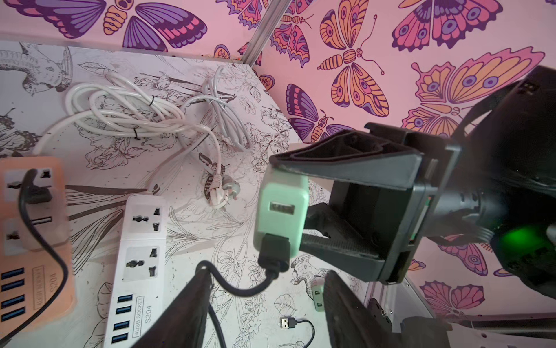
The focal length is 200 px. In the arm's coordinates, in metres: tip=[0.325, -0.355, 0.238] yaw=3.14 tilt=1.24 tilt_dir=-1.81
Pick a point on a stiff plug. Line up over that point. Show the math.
Stiff plug: pixel (274, 254)
Spot straight below the gripper: (269, 281)
Offset right in the picture ≈ -0.002 m
Offset up in the picture ≈ 0.009 m
Picture right, in the arm's axes = (cos(yaw), sin(yaw)) = (cos(3.14), sin(3.14)) = (-1.000, 0.002)
Picture up, in the arm's axes = (-sin(yaw), cos(yaw)) = (-0.002, -1.000)
Move = offset right × picture right + offset up × picture up = -0.002 × (-1.000, 0.002) + 0.009 × (-0.002, -1.000) = (0.002, -0.009) m
Target = tip + move = (0.325, -0.355) + (0.002, -0.009) = (0.327, -0.364) m
Distance to move = √(0.002² + (-0.009)²) = 0.009 m
Lined up before the move (within 0.02 m)? 0.009 < 0.02, so yes
